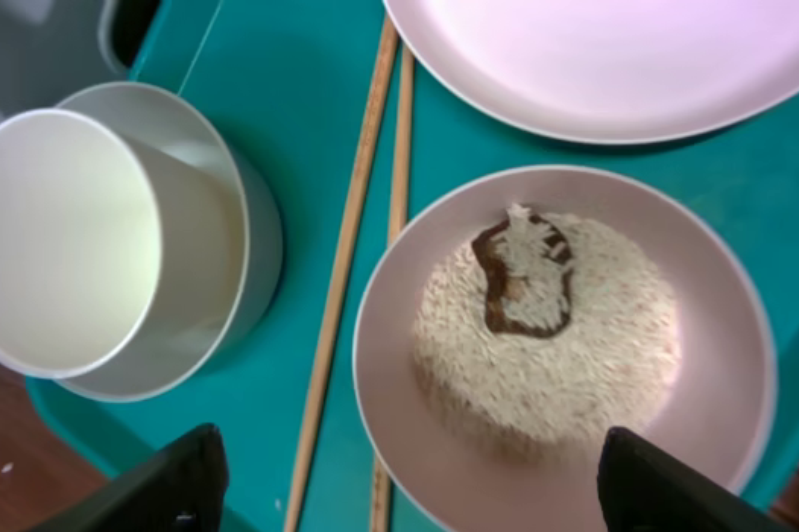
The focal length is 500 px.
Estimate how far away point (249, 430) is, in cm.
22.5
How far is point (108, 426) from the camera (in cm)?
23.9
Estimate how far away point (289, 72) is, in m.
0.219
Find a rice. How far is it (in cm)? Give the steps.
Position in the image: (527, 394)
Edges: (414, 345), (676, 326)
Span in the image = sqrt((676 - 414)^2 + (345 - 326)^2) = 263 px
True span ≈ 9.1 cm
Distance from the camera = focal length * true span / span in the image = 500 * 9.1 / 263 = 17.3 cm
